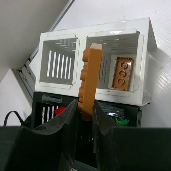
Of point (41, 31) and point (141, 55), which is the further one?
point (41, 31)

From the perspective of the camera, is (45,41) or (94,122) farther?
(45,41)

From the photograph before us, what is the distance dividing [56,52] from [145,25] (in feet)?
0.574

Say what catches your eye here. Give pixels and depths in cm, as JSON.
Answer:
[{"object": "white bin", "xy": [143, 60], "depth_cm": 16.4}, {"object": "orange brick", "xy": [90, 78], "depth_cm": 10.8}]

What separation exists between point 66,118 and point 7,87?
19.93 inches

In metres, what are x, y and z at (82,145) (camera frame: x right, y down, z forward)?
(-0.005, 0.111, 0.260)

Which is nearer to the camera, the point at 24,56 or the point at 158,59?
the point at 158,59

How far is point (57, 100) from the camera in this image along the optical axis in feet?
0.752

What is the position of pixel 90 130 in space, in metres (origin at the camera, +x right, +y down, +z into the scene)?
(0.009, 0.088, 0.270)

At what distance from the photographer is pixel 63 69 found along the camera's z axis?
0.998 feet

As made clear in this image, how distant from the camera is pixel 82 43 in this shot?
20.8cm

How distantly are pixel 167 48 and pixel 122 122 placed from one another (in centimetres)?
18.3

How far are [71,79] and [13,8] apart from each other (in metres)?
0.247

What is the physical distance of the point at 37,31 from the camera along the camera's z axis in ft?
1.488

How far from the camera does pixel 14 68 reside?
0.520m

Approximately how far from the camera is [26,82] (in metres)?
0.504

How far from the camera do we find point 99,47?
109 millimetres

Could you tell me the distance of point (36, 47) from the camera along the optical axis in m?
0.492
